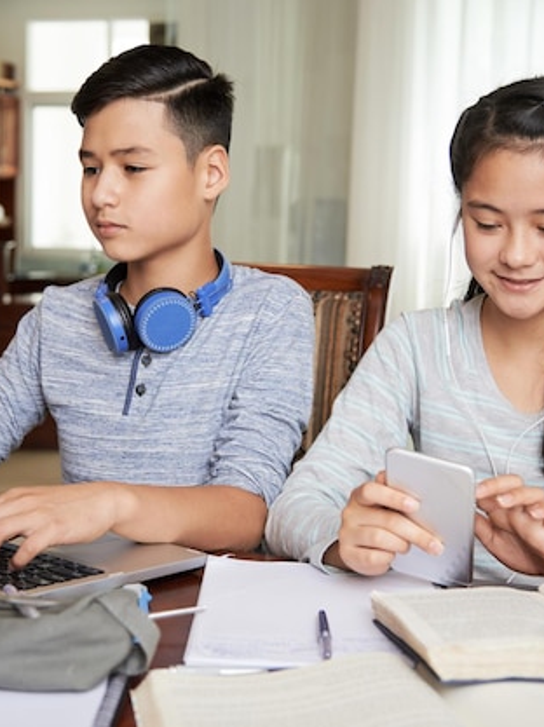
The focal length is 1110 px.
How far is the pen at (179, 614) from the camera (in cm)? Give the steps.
Edge pixels: (148, 617), (204, 608)
Real size parallel to the image plane ~ 4.2 cm
Size in pixels = sqrt((204 - 148)**2 + (617 - 608)**2) = 57 px
Distance from the camera = focal length * real size / size in pixels = 1110 * 4.2 / 57 = 81.8 cm
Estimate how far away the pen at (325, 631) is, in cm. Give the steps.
Edge pixels: (323, 609), (326, 660)
Real size parallel to the image plane ~ 3.5 cm
Size in pixels = sqrt((326 - 323)**2 + (660 - 609)**2) = 51 px
Distance from the camera = focal length * real size / size in pixels = 1110 * 3.5 / 51 = 76.2 cm
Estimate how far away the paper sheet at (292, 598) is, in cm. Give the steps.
Edge pixels: (203, 575), (435, 589)
Real size parallel to the image plane ~ 17.4 cm
Size in pixels = sqrt((435 - 203)**2 + (589 - 575)**2) = 232 px
Distance from the camera = focal length * real size / size in pixels = 1110 * 17.4 / 232 = 83.2 cm
